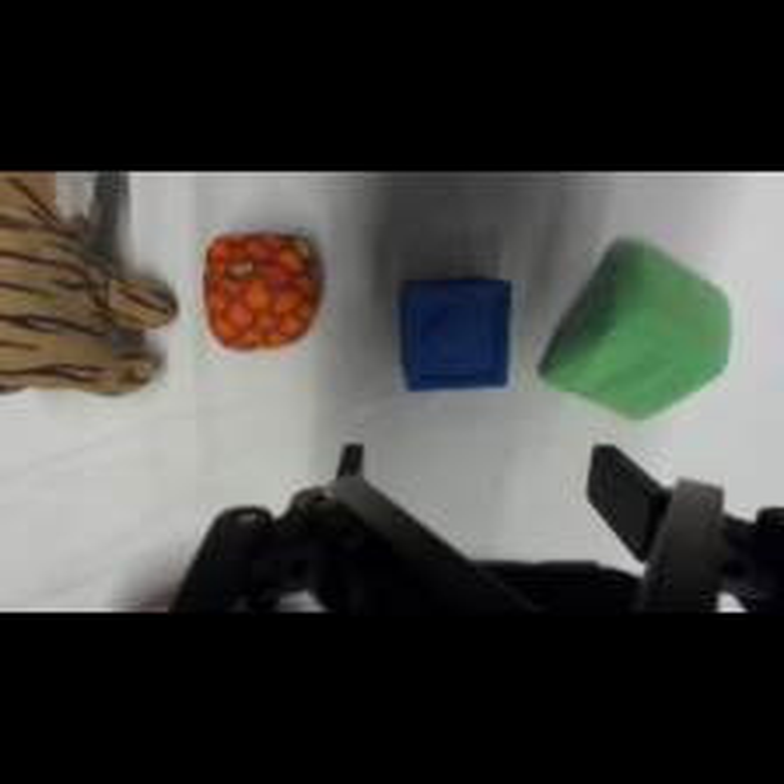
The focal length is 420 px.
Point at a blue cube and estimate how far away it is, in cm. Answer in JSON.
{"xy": [456, 334], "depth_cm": 22.4}
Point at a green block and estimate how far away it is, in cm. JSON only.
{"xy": [649, 334], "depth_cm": 23.2}
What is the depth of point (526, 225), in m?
0.256
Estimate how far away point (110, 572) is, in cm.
30.8
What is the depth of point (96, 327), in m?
0.217
